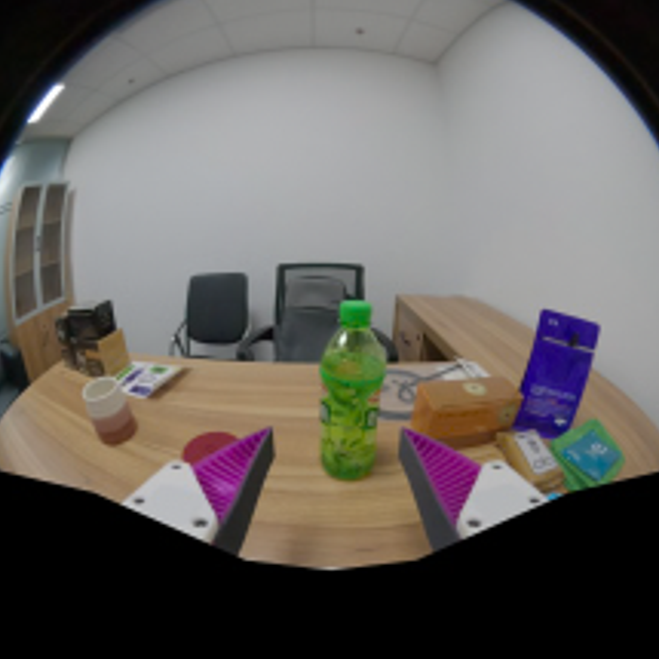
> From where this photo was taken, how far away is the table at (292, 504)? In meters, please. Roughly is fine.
0.3 m
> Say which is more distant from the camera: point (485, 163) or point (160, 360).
point (485, 163)
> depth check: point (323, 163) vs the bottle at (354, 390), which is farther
point (323, 163)
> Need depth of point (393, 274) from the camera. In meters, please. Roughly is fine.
1.6 m
